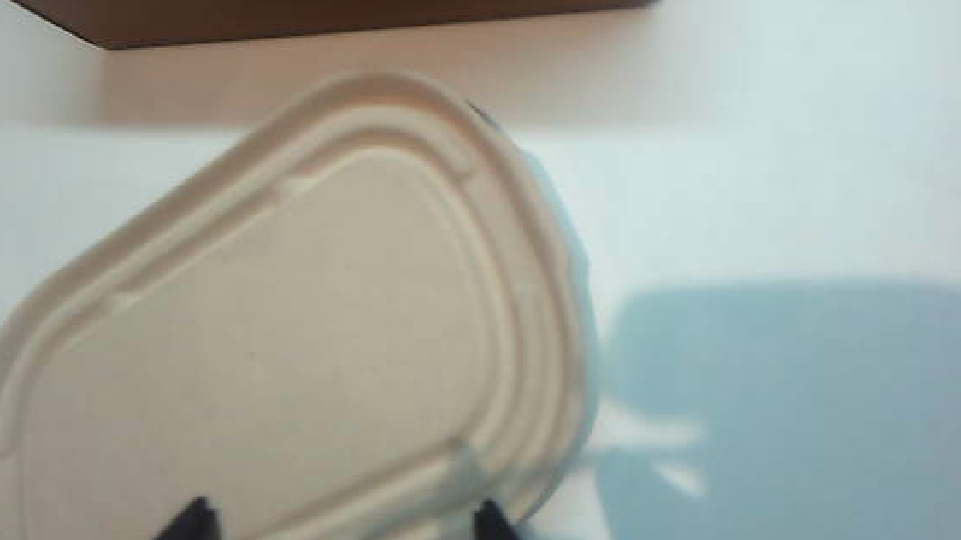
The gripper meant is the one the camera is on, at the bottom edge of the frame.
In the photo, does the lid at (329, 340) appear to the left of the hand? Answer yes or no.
Yes.
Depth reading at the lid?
20.8 centimeters, roughly.
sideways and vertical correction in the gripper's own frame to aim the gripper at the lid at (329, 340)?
Shift 1.8 centimeters left and 5.3 centimeters down.
